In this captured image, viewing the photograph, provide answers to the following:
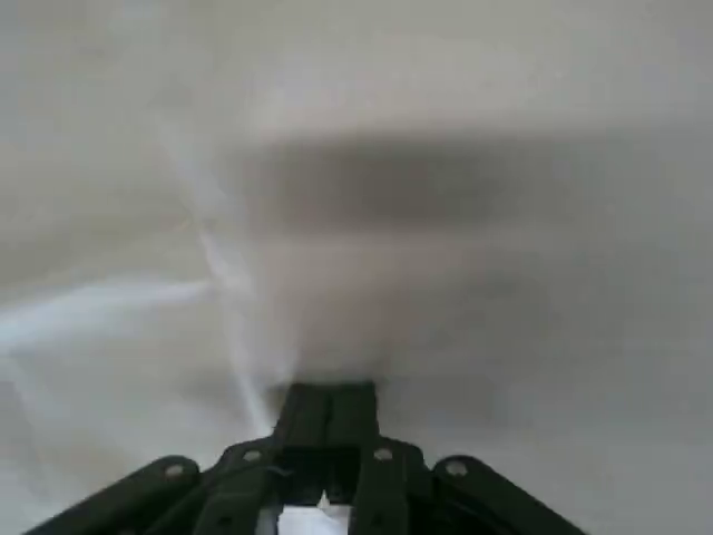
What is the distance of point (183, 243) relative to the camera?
15.9 cm

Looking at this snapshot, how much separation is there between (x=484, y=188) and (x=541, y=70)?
0.036m

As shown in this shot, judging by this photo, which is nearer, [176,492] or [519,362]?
[176,492]

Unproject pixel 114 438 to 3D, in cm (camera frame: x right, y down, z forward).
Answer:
(-11.2, 7.6, 19.4)

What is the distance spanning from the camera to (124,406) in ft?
0.616

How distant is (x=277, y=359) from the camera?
0.167 metres

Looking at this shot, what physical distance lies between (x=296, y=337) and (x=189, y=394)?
5.7 centimetres

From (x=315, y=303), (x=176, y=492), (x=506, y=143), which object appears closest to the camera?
(x=176, y=492)

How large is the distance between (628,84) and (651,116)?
1.1 cm

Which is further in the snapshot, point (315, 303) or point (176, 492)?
point (315, 303)

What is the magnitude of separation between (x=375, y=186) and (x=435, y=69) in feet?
0.127

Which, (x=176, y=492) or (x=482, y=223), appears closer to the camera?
(x=176, y=492)

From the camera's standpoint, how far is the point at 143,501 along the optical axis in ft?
0.285

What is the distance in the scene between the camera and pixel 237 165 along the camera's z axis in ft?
0.480

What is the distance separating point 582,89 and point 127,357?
7.55 inches

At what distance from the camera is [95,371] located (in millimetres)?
184

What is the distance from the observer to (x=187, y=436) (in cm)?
18.6

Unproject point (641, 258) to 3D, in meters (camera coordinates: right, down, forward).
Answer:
(0.088, -0.004, 0.133)

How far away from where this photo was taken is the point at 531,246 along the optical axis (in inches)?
5.42

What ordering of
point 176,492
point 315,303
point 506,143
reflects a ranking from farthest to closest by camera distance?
point 315,303 → point 506,143 → point 176,492

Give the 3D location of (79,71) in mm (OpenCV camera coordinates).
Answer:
(-96, -68, 146)

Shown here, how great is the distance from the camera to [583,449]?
0.512ft

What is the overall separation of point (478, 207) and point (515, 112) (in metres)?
0.030
